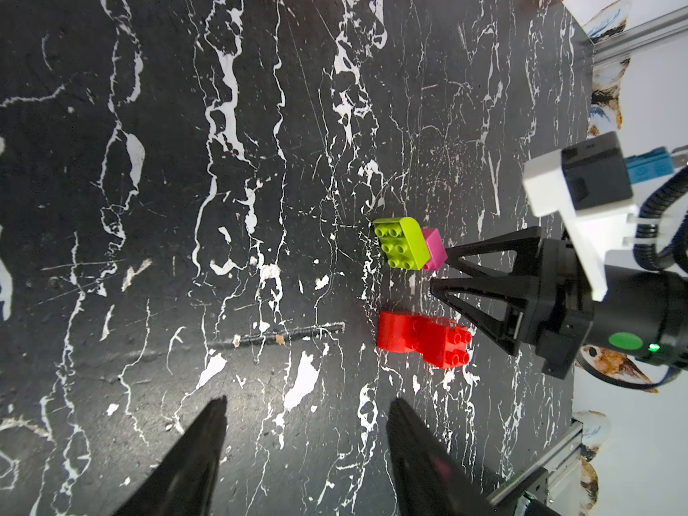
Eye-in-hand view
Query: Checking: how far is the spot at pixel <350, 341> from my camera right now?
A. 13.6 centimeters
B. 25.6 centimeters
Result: B. 25.6 centimeters
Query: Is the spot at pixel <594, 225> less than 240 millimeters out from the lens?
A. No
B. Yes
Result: B. Yes
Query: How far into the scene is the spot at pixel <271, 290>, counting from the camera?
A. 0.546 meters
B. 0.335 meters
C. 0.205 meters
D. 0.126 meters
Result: C. 0.205 meters
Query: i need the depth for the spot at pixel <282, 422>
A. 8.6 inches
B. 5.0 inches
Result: A. 8.6 inches
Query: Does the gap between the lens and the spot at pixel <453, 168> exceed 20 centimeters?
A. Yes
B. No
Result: A. Yes
